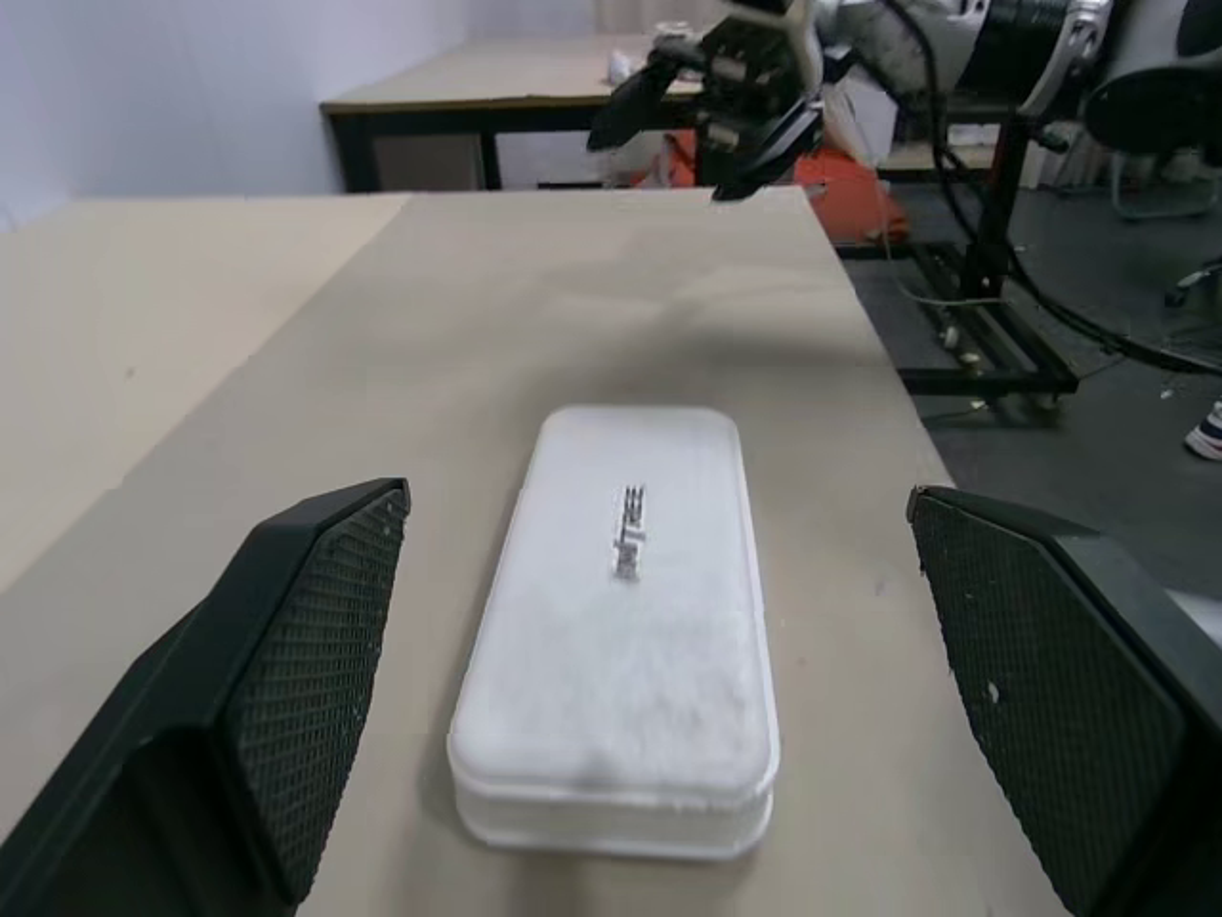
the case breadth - 3.3 inches.
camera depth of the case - 8.8 inches.
